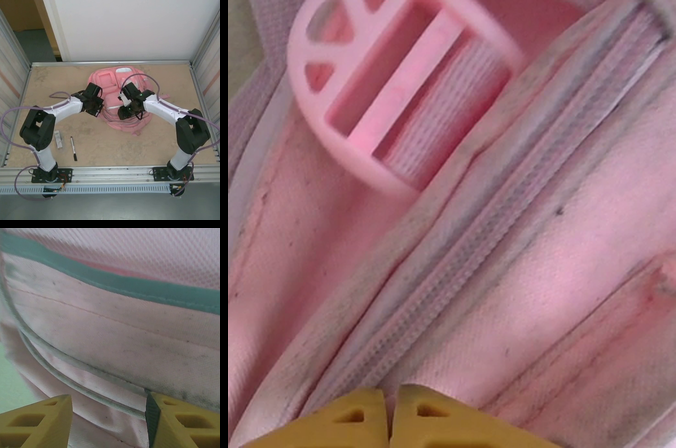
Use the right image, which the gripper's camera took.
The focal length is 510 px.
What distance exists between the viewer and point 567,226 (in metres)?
0.111

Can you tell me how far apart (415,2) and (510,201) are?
0.038m

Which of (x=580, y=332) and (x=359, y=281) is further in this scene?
(x=580, y=332)

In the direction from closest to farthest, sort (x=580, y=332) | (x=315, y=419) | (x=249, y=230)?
(x=315, y=419)
(x=249, y=230)
(x=580, y=332)

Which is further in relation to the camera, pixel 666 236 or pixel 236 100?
pixel 666 236

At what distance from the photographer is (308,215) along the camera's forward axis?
0.100 meters

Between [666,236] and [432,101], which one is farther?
[666,236]

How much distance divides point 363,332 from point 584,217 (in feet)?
0.180

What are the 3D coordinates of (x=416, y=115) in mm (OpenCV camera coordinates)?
(-7, -19, 91)

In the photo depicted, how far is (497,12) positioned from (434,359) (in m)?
0.069

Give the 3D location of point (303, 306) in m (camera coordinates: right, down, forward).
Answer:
(-0.031, 0.017, 0.102)

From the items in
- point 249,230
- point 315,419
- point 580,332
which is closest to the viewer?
point 315,419

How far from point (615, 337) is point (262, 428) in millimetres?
85

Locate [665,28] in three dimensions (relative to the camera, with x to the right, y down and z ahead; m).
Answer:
(0.036, -0.033, 0.092)

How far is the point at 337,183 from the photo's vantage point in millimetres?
100

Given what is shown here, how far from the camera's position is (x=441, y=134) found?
0.093 meters

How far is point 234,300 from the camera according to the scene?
3.90 inches

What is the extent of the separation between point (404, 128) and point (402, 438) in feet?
0.169

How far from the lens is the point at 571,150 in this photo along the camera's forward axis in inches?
3.73

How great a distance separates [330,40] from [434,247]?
4.1 cm

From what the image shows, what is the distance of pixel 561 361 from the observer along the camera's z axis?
4.98 inches

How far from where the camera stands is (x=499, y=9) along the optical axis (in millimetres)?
101

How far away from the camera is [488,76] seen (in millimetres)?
93
